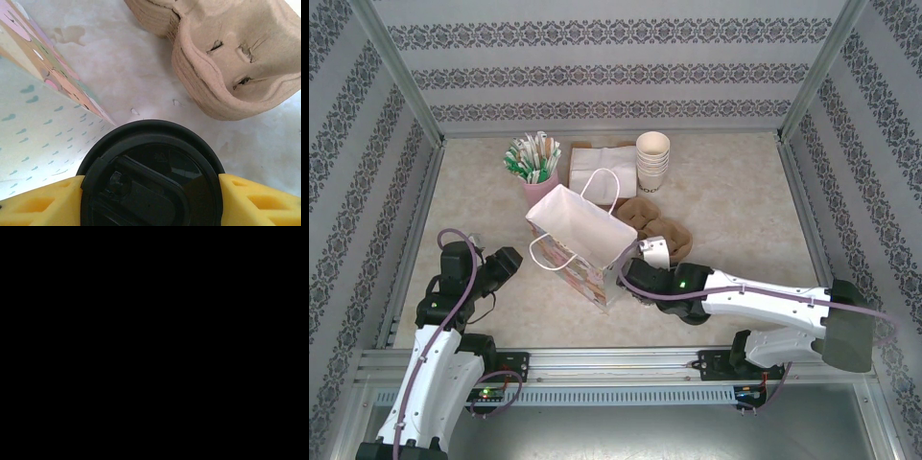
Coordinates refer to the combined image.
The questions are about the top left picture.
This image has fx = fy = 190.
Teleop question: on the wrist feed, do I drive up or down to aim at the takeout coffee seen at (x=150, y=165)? Up
